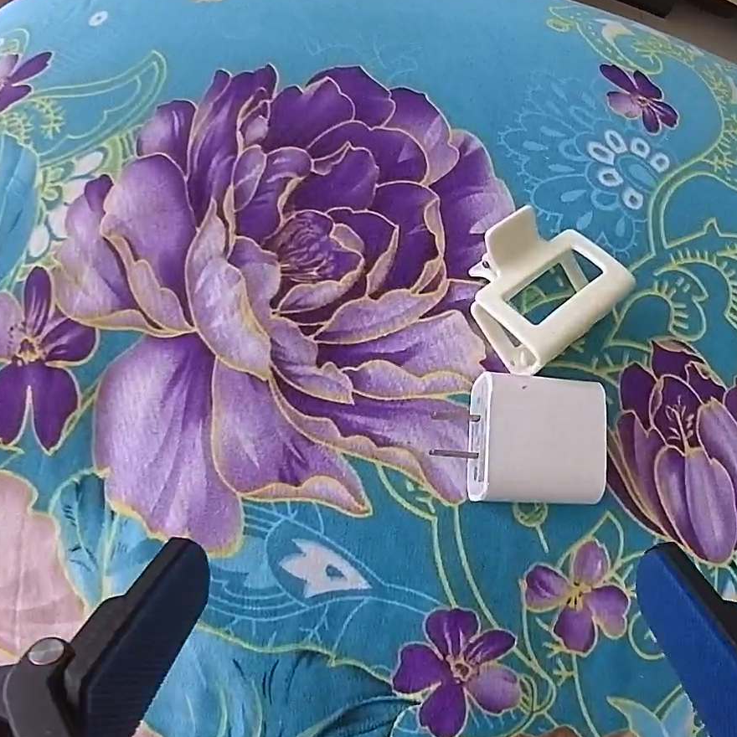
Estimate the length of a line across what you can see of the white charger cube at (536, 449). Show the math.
Actual span ≈ 4.0 cm
Edges: (535, 502), (539, 377)
Apparent span = sqrt((539 - 535)^2 + (502 - 377)^2) = 125 px
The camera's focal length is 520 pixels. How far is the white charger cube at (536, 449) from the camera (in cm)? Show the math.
Depth = focal length * actual span / apparent span = 520 * 4.0 / 125 = 16.6 cm
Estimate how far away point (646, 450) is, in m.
0.188
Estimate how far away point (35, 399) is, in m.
0.160
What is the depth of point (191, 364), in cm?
17.2
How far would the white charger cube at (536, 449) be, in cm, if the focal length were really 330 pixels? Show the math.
Depth = focal length * actual span / apparent span = 330 * 4.0 / 125 = 10.6 cm
